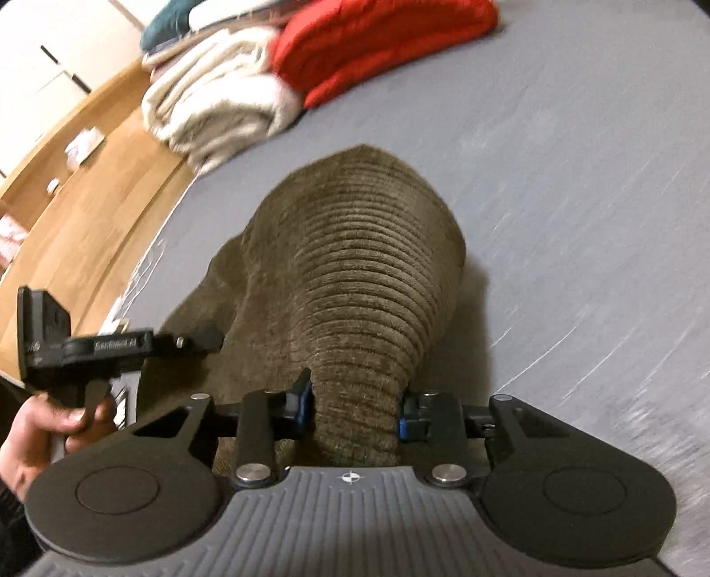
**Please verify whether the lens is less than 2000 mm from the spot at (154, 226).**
Yep

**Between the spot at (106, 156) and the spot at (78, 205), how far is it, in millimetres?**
201 mm or so.

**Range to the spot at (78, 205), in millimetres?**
Somewhere near 769 mm.

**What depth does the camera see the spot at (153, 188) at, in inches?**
Somewhere near 39 in.

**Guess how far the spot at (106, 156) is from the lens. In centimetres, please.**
Maybe 83 cm.

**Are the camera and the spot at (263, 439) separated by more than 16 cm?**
Nope

